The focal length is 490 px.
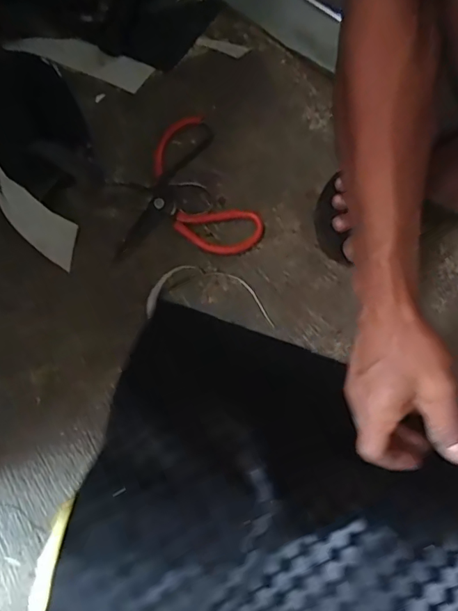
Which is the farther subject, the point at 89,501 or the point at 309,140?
the point at 309,140

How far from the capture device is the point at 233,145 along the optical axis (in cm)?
59.5

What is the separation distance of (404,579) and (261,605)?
10.2 centimetres

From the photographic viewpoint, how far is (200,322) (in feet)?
1.733

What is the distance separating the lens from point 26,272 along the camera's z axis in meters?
0.527

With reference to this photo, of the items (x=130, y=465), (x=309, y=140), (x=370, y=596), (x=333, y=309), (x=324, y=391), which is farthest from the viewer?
(x=309, y=140)

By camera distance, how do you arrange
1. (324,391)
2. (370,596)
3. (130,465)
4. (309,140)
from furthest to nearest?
(309,140) → (324,391) → (130,465) → (370,596)

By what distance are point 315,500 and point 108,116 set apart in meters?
0.473

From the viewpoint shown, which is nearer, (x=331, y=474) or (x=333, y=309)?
(x=331, y=474)

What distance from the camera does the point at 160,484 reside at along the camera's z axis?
14.90 inches

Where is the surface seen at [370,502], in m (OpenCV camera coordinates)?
(0.108, 0.152, 0.383)

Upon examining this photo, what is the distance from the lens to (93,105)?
580 millimetres

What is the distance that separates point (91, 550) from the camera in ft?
1.158

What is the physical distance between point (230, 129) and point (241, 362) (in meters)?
0.287

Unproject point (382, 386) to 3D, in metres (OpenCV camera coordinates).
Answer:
(0.117, 0.062, 0.384)

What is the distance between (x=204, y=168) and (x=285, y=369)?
25.6 centimetres

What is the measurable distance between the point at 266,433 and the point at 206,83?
42.9 cm

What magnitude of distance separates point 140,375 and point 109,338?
0.262 feet

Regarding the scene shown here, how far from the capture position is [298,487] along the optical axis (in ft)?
1.256

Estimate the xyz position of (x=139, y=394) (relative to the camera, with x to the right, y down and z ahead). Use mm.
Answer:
(-82, 81, 445)

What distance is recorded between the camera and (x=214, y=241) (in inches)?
21.81

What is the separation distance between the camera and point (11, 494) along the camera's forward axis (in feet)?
1.571

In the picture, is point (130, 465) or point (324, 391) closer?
point (130, 465)
